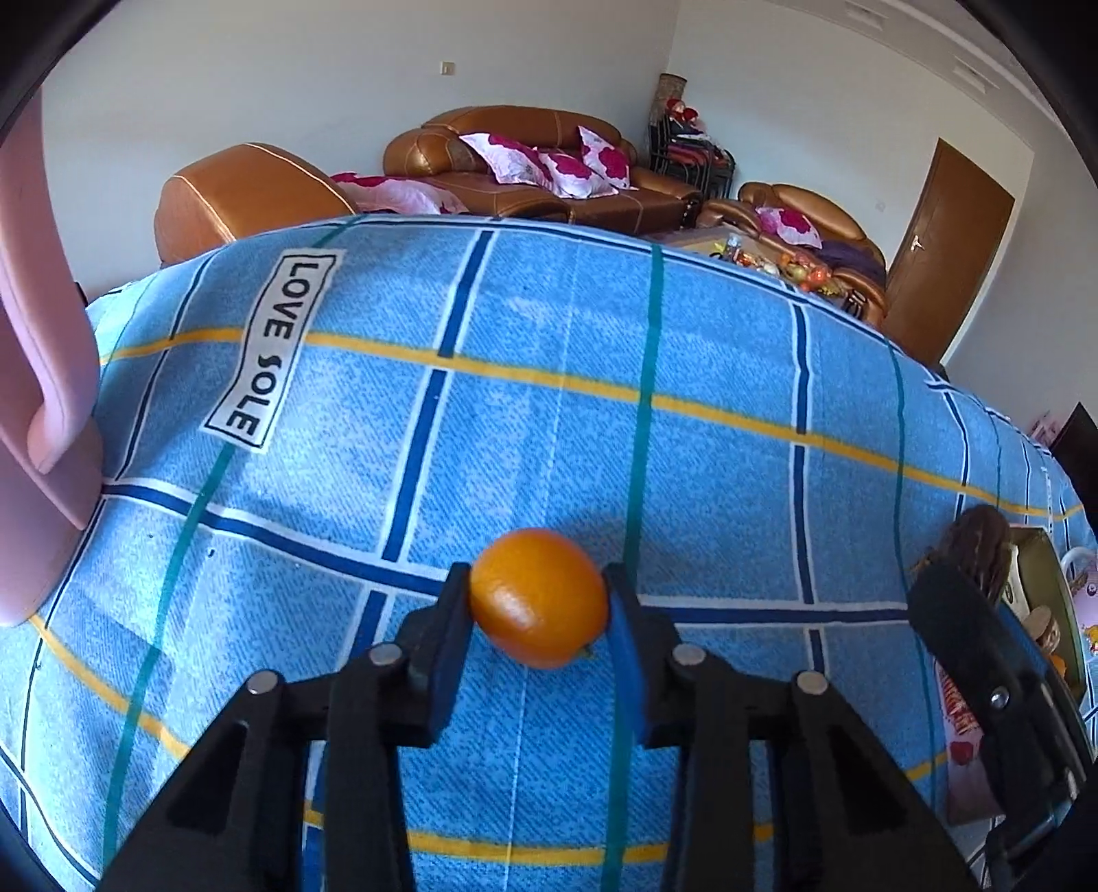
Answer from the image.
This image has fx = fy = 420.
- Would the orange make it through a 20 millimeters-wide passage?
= nope
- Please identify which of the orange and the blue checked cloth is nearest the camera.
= orange
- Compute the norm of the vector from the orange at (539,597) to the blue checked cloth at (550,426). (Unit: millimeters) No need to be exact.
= 70
